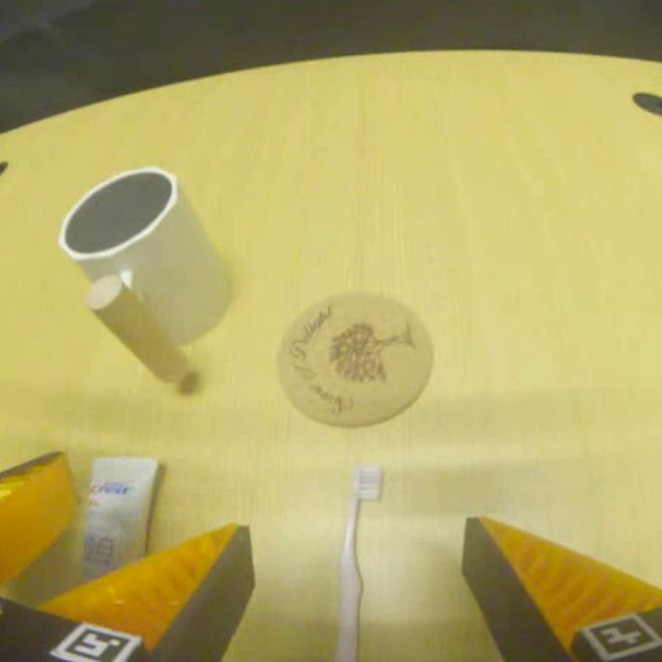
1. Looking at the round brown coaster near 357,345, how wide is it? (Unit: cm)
7.9cm
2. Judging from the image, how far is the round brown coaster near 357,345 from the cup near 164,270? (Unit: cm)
10.7cm
